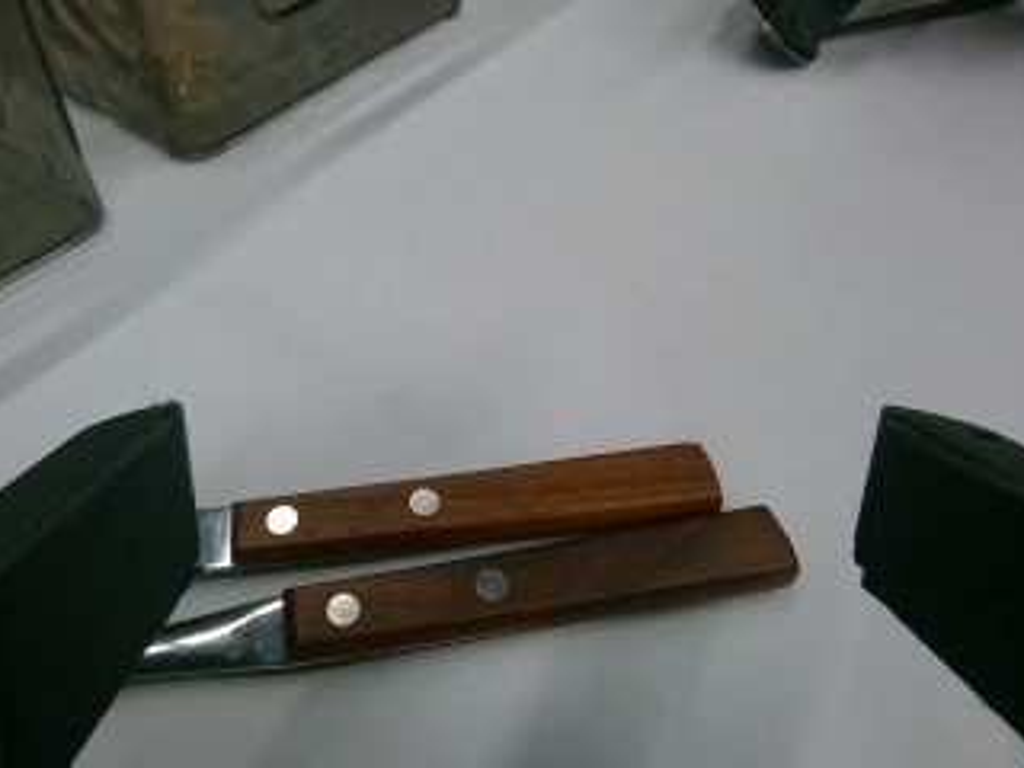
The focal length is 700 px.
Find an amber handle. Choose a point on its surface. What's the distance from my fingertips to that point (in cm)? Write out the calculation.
Where the fingertips would meet: pixel (523, 430), depth ≈ 11.4 cm
Amber handle: pixel (712, 555), depth ≈ 13.3 cm
Ahead = object depth - fingertip depth = 13.3 - 11.4 = 1.9 cm
Right of the fingertips ≈ 3.8 cm
Down from the fingertips ≈ 2.5 cm
Distance = sqrt(ahead^2 + right^2 + down^2) = sqrt(1.9^2 + 3.8^2 + 2.5^2) = 4.9 cm
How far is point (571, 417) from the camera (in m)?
0.164
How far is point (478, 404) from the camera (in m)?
0.164
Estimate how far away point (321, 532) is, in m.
0.131
